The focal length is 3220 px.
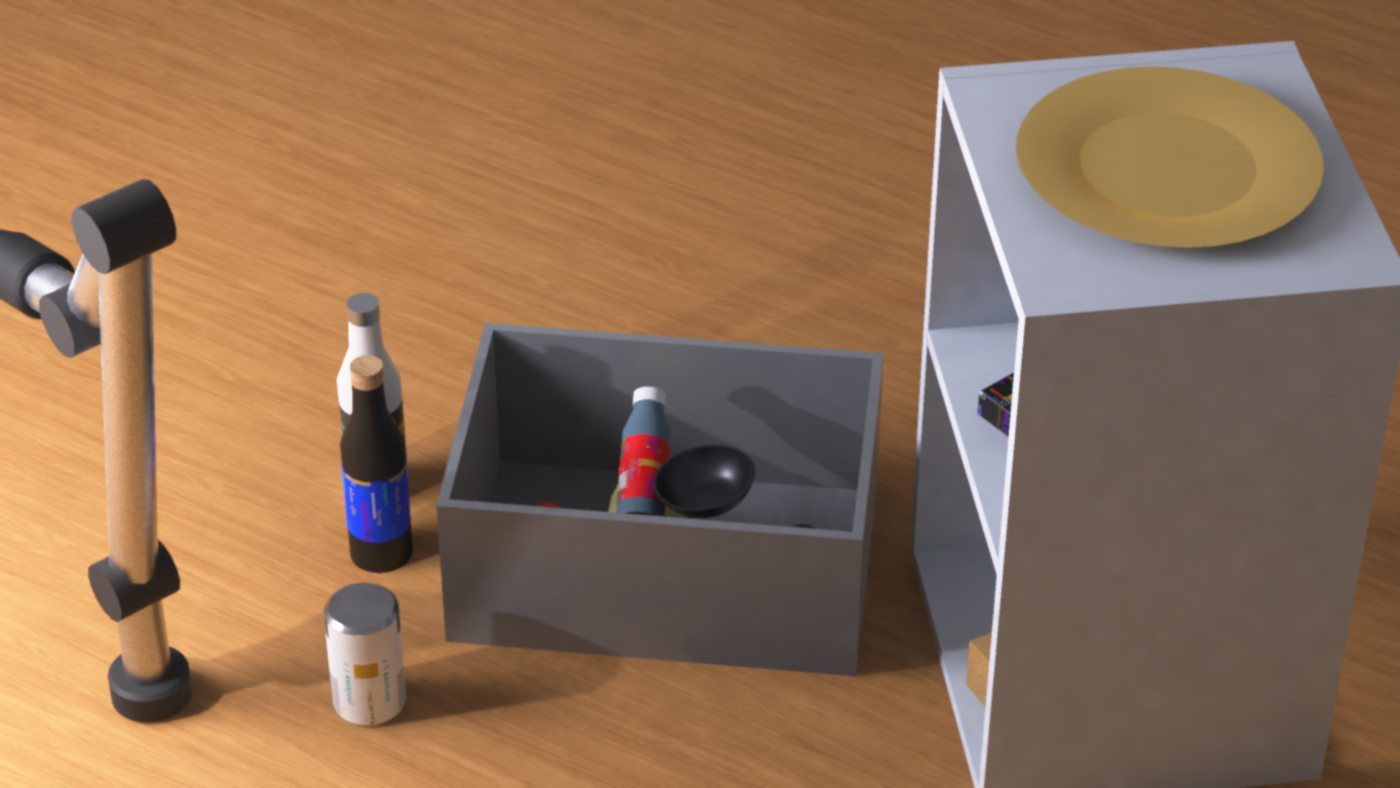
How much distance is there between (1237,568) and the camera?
8.741 ft

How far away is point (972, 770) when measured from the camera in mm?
2845

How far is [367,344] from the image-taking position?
118.22 inches

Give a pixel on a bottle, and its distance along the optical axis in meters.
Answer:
(643, 454), 2.955 meters

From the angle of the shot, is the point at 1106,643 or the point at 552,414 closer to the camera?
the point at 1106,643

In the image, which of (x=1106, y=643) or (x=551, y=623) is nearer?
(x=1106, y=643)

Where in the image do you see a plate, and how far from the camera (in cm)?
[1169,156], 260.8 cm

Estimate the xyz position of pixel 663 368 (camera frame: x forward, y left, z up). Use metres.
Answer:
(3.063, 0.035, 0.024)

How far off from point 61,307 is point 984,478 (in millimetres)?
779

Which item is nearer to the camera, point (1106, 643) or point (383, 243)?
point (1106, 643)

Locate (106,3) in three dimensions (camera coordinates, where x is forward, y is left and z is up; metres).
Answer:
(3.785, 0.697, 0.458)

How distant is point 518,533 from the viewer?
287.8 cm

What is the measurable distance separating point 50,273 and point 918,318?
3.319ft

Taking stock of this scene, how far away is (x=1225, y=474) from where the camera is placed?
2.593 metres

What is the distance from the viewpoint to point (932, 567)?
9.951 ft

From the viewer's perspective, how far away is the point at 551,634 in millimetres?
2956

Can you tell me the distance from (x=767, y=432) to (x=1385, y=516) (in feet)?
1.977

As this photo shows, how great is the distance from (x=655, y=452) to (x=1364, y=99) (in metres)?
1.116

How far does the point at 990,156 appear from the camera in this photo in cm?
261.5
